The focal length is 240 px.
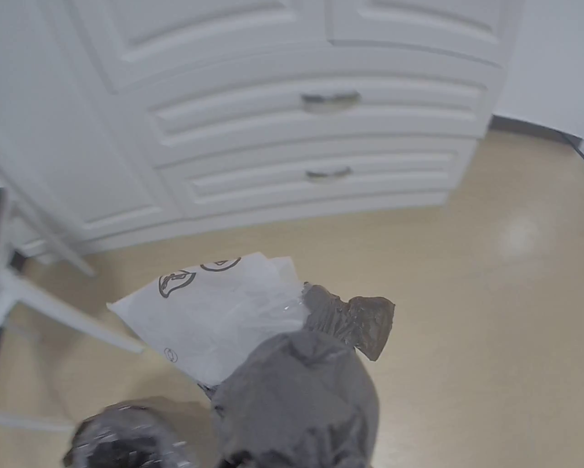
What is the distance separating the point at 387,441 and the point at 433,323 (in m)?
0.285

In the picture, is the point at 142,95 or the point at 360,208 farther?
the point at 360,208

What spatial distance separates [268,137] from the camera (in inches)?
19.06

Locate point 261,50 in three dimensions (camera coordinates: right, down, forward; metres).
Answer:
(-0.048, -0.310, 0.349)

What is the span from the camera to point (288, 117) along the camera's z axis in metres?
0.452

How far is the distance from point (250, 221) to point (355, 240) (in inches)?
12.13

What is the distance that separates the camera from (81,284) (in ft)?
2.107

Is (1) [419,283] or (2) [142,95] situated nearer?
(2) [142,95]

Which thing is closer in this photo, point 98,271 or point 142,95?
point 142,95

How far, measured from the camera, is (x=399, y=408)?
1.243 ft

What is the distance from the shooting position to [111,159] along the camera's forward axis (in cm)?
45.9

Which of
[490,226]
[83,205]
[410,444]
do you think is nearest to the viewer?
[410,444]

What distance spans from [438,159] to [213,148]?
0.548 metres

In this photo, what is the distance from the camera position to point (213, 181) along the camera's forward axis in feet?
1.839

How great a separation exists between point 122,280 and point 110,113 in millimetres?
501

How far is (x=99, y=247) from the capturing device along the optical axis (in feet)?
2.303

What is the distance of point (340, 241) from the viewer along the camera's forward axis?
65.0 centimetres

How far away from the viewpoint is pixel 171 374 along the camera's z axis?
0.460 m

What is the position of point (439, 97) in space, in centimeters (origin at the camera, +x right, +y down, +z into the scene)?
(30.5, -29.3, 42.1)

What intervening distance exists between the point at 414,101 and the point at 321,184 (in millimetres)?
289

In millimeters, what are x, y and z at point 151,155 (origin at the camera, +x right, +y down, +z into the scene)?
(-308, -183, 473)

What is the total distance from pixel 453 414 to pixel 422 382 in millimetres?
106

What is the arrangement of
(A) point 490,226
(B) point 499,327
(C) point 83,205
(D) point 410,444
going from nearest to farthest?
(D) point 410,444, (B) point 499,327, (C) point 83,205, (A) point 490,226
